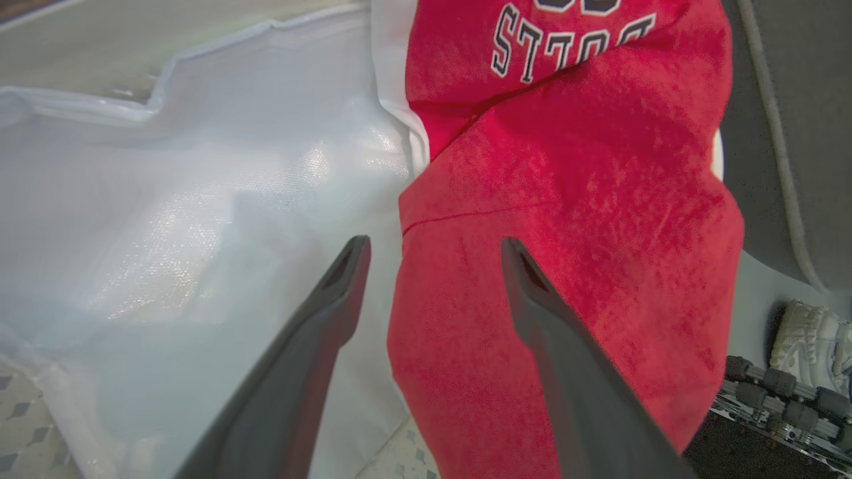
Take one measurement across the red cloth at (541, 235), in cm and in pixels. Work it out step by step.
Actual span ≈ 14.5 cm
Opposite edges: (402, 242), (743, 226)
Span in pixels = sqrt((743 - 402)^2 + (242 - 226)^2) = 341 px
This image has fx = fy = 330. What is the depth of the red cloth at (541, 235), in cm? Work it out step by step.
Distance from the camera = focal length * actual span / span in pixels = 330 * 14.5 / 341 = 14.0 cm
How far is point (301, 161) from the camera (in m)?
0.182
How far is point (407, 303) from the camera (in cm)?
14.4
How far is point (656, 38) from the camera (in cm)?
11.8
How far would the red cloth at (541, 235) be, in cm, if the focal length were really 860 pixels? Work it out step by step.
Distance from the camera = focal length * actual span / span in pixels = 860 * 14.5 / 341 = 36.6 cm
